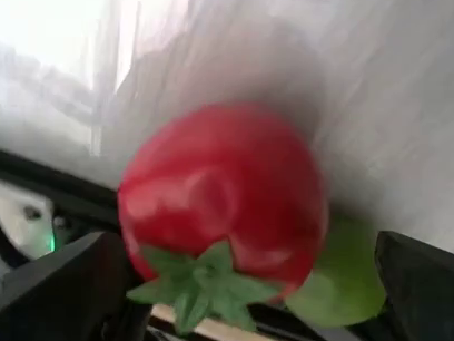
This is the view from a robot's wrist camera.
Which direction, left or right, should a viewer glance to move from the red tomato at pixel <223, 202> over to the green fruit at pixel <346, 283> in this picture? right
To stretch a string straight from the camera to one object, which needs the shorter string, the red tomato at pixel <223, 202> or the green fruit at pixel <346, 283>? the red tomato
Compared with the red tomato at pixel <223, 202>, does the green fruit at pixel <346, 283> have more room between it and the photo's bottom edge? no
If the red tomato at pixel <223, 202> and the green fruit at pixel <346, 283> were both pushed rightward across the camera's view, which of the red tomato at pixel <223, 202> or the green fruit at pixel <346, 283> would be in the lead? the green fruit
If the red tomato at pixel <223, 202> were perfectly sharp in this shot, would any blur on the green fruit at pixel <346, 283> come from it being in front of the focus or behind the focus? behind the focus
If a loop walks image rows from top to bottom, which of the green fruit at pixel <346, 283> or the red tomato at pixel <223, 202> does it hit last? the green fruit
